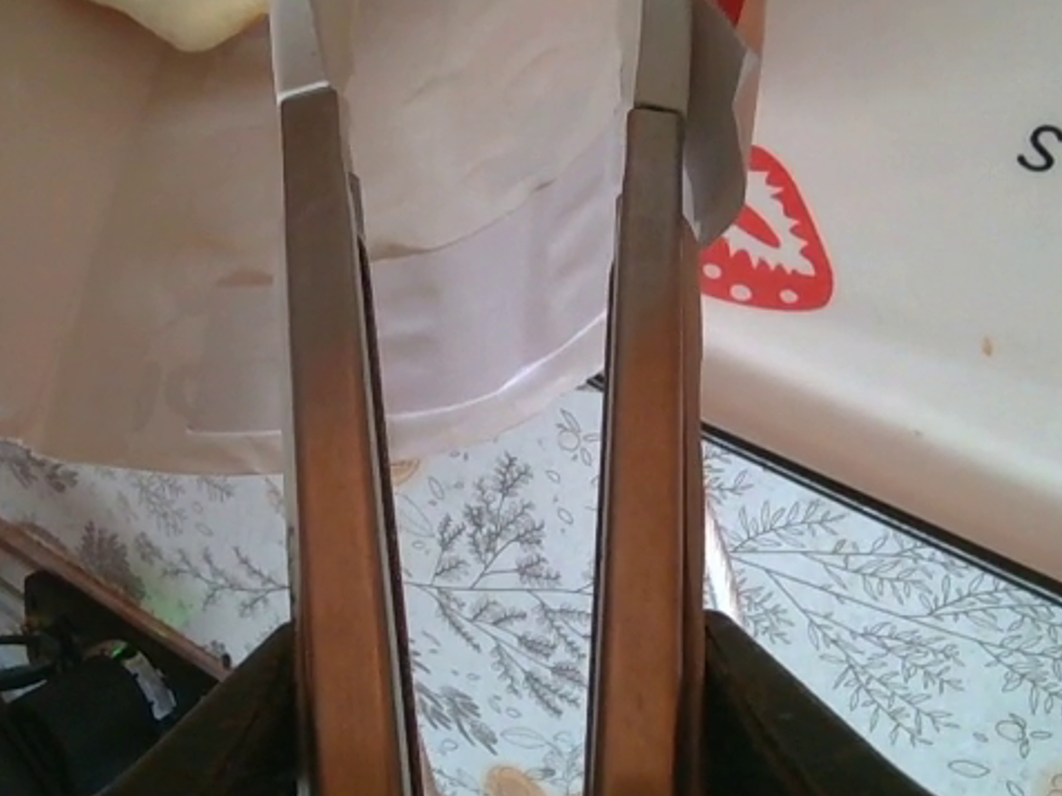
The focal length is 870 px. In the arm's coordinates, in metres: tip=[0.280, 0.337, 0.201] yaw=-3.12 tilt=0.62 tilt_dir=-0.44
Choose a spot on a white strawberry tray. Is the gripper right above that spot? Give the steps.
White strawberry tray: pixel (949, 313)
Where the gripper would land: (501, 657)
Offset right in the image: about 0.026 m
Offset up in the image: about 0.015 m
Image right, in the arm's axes = (cos(yaw), sin(yaw)) = (cos(-3.12), sin(-3.12)) = (-1.000, -0.022)
Image up, in the arm's axes = (-sin(yaw), cos(yaw)) = (0.022, -1.000)
Move = offset right * image right + offset up * image up = 0.026 * (-1.000, -0.022) + 0.015 * (0.022, -1.000) = (-0.026, -0.016) m
Target = tip + move = (0.280, 0.337) + (-0.026, -0.016) = (0.254, 0.321) m
Length of the move = sqrt((-0.026)^2 + (-0.016)^2) = 0.031 m
Lined up (within 0.02 m)? 0.031 >= 0.02, so no
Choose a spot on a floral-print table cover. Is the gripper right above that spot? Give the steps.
Floral-print table cover: pixel (1047, 725)
Where the gripper would land: (501, 657)
Offset right in the image: about 0.061 m
Offset up in the image: about -0.102 m
Image right, in the arm's axes = (cos(yaw), sin(yaw)) = (cos(-3.12), sin(-3.12)) = (-1.000, -0.022)
Image up, in the arm's axes = (-sin(yaw), cos(yaw)) = (0.022, -1.000)
Move = offset right * image right + offset up * image up = 0.061 * (-1.000, -0.022) + (-0.102) * (0.022, -1.000) = (-0.063, 0.101) m
Target = tip + move = (0.280, 0.337) + (-0.063, 0.101) = (0.217, 0.438) m
Length of the move = sqrt((-0.063)^2 + 0.101^2) = 0.119 m
Lined up (within 0.02 m)? 0.119 >= 0.02, so no
